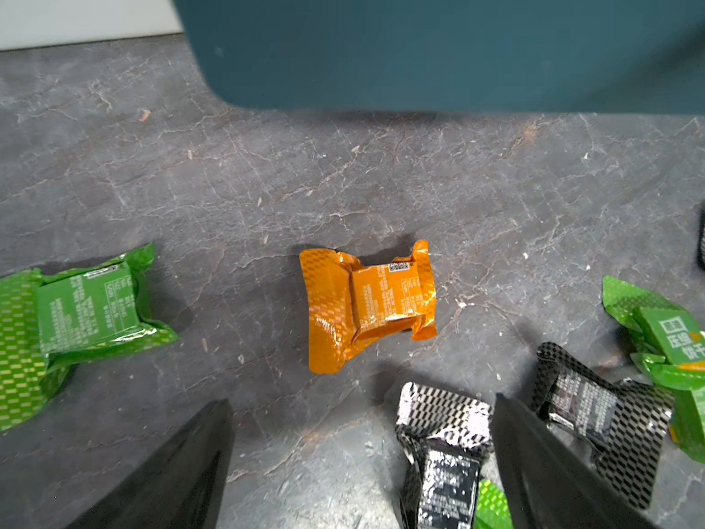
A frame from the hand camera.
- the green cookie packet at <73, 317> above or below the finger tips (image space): above
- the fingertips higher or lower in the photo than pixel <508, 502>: higher
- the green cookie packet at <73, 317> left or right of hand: left
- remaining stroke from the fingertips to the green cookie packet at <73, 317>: 2 inches
